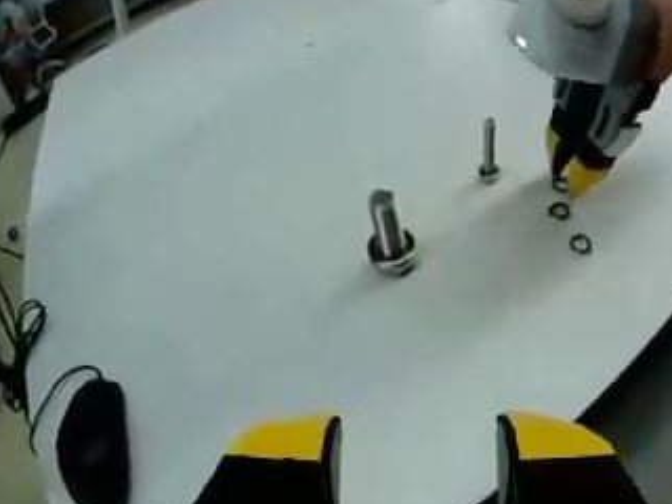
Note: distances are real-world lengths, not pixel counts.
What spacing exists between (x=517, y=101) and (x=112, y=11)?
558.9 cm

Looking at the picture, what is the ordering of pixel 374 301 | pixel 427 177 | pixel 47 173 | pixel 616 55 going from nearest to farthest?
1. pixel 616 55
2. pixel 374 301
3. pixel 427 177
4. pixel 47 173

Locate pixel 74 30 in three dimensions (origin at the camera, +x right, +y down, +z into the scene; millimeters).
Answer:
(-3352, -2565, 4277)

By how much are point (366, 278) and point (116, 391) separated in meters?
0.222

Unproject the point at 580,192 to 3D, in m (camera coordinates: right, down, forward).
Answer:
(0.196, -0.047, 0.316)

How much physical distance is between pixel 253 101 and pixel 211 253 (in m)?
0.249

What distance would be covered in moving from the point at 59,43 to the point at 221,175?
17.317ft

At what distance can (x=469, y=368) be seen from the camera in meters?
0.271

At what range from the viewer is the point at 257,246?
0.383 metres

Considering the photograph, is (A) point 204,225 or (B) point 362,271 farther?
(A) point 204,225

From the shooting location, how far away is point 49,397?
1.087ft

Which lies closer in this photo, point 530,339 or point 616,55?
point 616,55

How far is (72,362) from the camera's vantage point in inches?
13.84

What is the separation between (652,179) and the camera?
0.322 meters

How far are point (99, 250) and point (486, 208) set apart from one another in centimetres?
39.4

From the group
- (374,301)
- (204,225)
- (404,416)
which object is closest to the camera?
(404,416)

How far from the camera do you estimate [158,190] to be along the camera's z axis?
0.474 m

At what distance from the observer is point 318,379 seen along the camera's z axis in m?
0.294

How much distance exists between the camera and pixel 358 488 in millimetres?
242

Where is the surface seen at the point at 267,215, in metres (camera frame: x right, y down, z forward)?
(-0.063, -0.033, 0.404)

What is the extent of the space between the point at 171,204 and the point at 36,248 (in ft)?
0.707

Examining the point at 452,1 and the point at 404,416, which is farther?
the point at 452,1

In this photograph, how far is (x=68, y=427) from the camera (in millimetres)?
282
